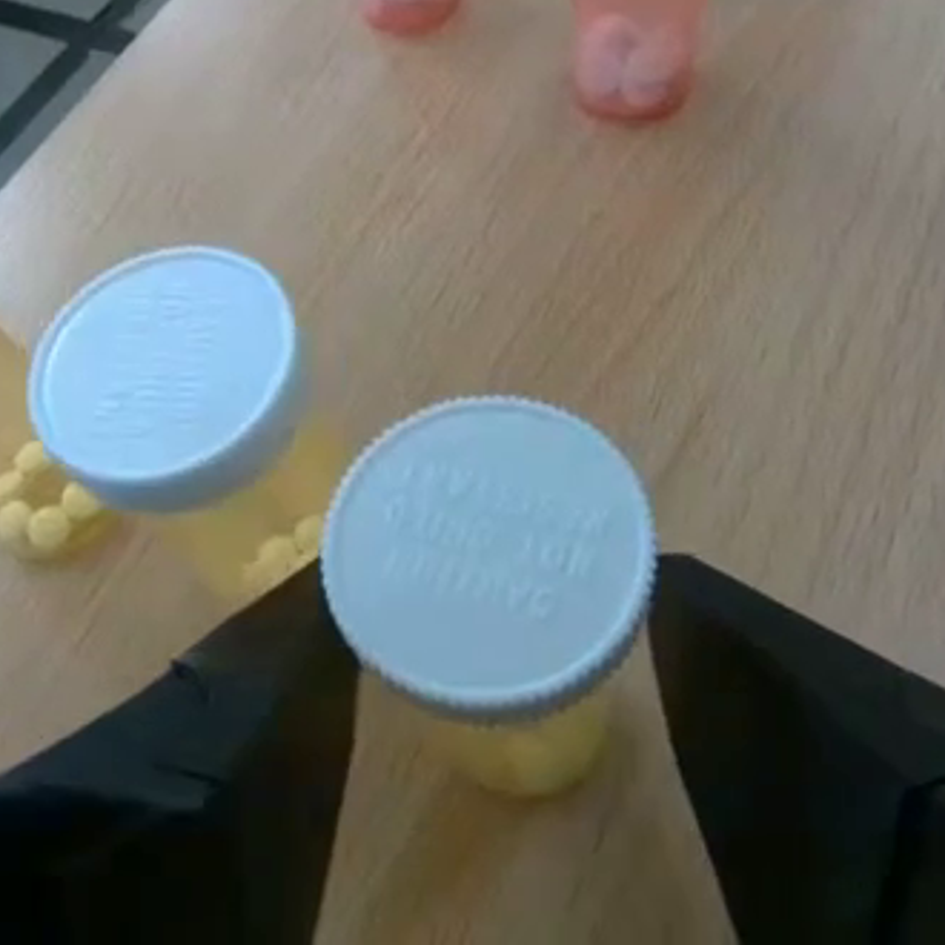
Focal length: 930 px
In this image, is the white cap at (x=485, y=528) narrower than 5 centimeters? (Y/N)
Y.
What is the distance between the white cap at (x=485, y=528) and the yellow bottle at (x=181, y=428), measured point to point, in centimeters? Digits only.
2.8
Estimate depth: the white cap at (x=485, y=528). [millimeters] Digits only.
69
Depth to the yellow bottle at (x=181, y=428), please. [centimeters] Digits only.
7.9
